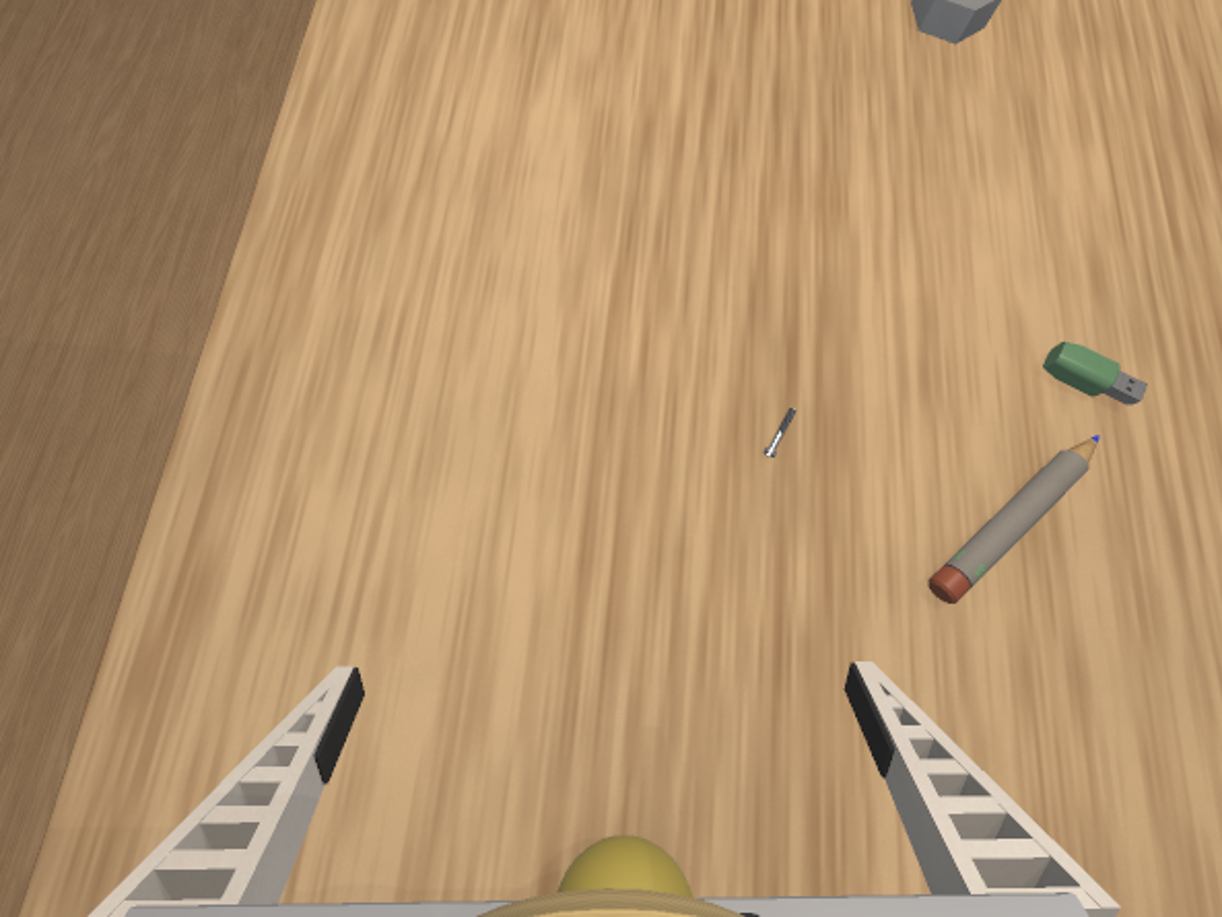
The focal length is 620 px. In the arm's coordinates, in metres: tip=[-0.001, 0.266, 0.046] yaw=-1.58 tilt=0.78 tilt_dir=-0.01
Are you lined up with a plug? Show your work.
Plug: pixel (1093, 374)
Going straight down, the gripper lands at: (605, 660)
Error right in the picture ~ 0.182 m
Error up in the picture ~ 0.099 m
Picture right, in the arm's axes = (cos(yaw), sin(yaw)) = (cos(-1.58), sin(-1.58)) = (-0.009, -1.000)
Picture up, in the arm's axes = (-sin(yaw), cos(yaw)) = (1.000, -0.009)
Move = error right * picture right + error up * picture up = 0.182 * (-0.009, -1.000) + 0.099 * (1.000, -0.009) = (0.097, -0.183) m
Goal = tip + move = (-0.001, 0.266) + (0.097, -0.183) = (0.096, 0.083) m
Distance to move = sqrt(0.097**2 + (-0.183)**2) = 0.207 m
Lined up (within 0.02 m)? 0.207 >= 0.02, so no
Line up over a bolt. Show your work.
Bolt: pixel (779, 433)
Going straight down, the gripper lands at: (605, 660)
Error right in the picture ~ 0.065 m
Error up in the picture ~ 0.079 m
Picture right, in the arm's axes = (cos(yaw), sin(yaw)) = (cos(-1.58), sin(-1.58)) = (-0.009, -1.000)
Picture up, in the arm's axes = (-sin(yaw), cos(yaw)) = (1.000, -0.009)
Move = error right * picture right + error up * picture up = 0.065 * (-0.009, -1.000) + 0.079 * (1.000, -0.009) = (0.078, -0.066) m
Goal = tip + move = (-0.001, 0.266) + (0.078, -0.066) = (0.077, 0.200) m
Distance to move = sqrt(0.078**2 + (-0.066)**2) = 0.102 m
Lined up before moving (within 0.02 m)? 0.102 >= 0.02, so no
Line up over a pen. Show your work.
Pen: pixel (1012, 522)
Going straight down, the gripper lands at: (605, 660)
Error right in the picture ~ 0.142 m
Error up in the picture ~ 0.043 m
Picture right, in the arm's axes = (cos(yaw), sin(yaw)) = (cos(-1.58), sin(-1.58)) = (-0.009, -1.000)
Picture up, in the arm's axes = (-sin(yaw), cos(yaw)) = (1.000, -0.009)
Move = error right * picture right + error up * picture up = 0.142 * (-0.009, -1.000) + 0.043 * (1.000, -0.009) = (0.042, -0.142) m
Goal = tip + move = (-0.001, 0.266) + (0.042, -0.142) = (0.041, 0.124) m
Distance to move = sqrt(0.042**2 + (-0.142)**2) = 0.148 m
Lined up before moving (within 0.02 m)? 0.148 >= 0.02, so no
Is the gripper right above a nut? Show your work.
Nut: pixel (951, 9)
Going straight down, the gripper lands at: (605, 660)
Error right in the picture ~ 0.159 m
Error up in the picture ~ 0.277 m
Picture right, in the arm's axes = (cos(yaw), sin(yaw)) = (cos(-1.58), sin(-1.58)) = (-0.009, -1.000)
Picture up, in the arm's axes = (-sin(yaw), cos(yaw)) = (1.000, -0.009)
Move = error right * picture right + error up * picture up = 0.159 * (-0.009, -1.000) + 0.277 * (1.000, -0.009) = (0.276, -0.161) m
Goal = tip + move = (-0.001, 0.266) + (0.276, -0.161) = (0.275, 0.105) m
Distance to move = sqrt(0.276**2 + (-0.161)**2) = 0.320 m
Lined up (within 0.02 m)? 0.320 >= 0.02, so no
